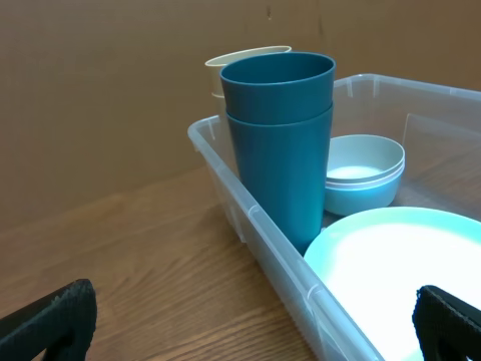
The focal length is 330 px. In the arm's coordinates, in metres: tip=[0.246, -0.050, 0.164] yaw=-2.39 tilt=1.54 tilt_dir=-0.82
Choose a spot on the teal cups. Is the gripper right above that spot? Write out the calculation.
Teal cups: pixel (278, 140)
Where the gripper would land: below the image
Offset right in the image ≈ 0.014 m
Offset up in the image ≈ 0.158 m
Image right, in the arm's axes = (cos(yaw), sin(yaw)) = (cos(-2.39), sin(-2.39)) = (-0.731, -0.683)
Image up, in the arm's axes = (-sin(yaw), cos(yaw)) = (0.683, -0.731)
Move = offset right * image right + offset up * image up = 0.014 * (-0.731, -0.683) + 0.158 * (0.683, -0.731) = (0.098, -0.125) m
Goal = tip + move = (0.246, -0.050) + (0.098, -0.125) = (0.344, -0.175) m
Distance to move = sqrt(0.098^2 + (-0.125)^2) = 0.159 m
Lined up (within 0.02 m)? 0.159 >= 0.02, so no
